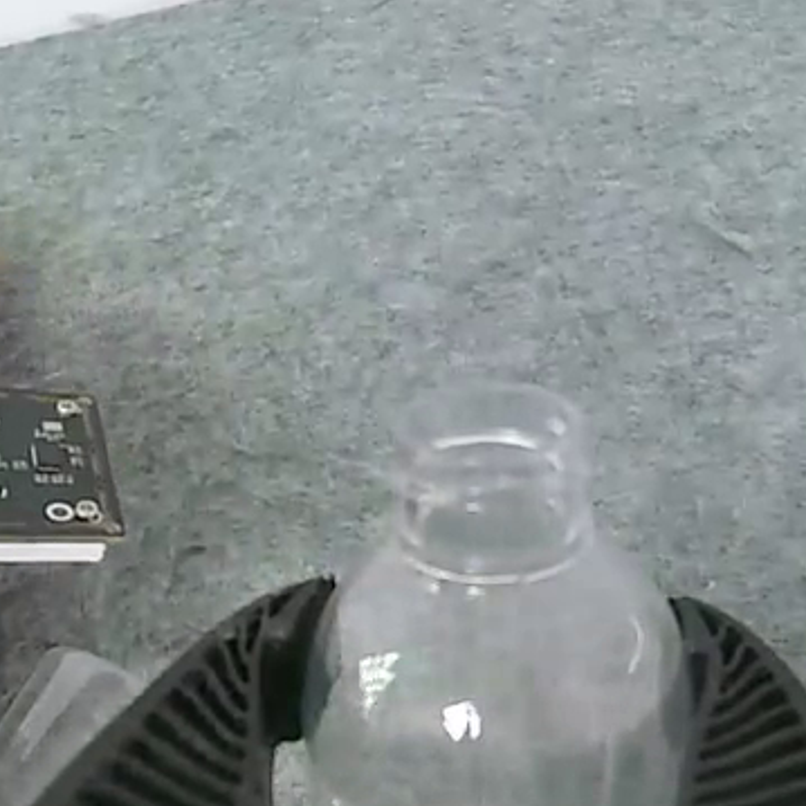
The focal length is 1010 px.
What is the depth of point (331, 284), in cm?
34.7
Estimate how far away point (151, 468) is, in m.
0.303
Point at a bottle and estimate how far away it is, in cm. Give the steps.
Location: (495, 697)
Edges: (306, 683), (685, 683)
Size in the image = 685 - 306 = 379 px
Actual size ~ 4.4 cm
Depth = focal length * actual size / size in the image = 1010 * 4.4 / 379 = 11.7 cm
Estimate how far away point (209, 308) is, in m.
0.346
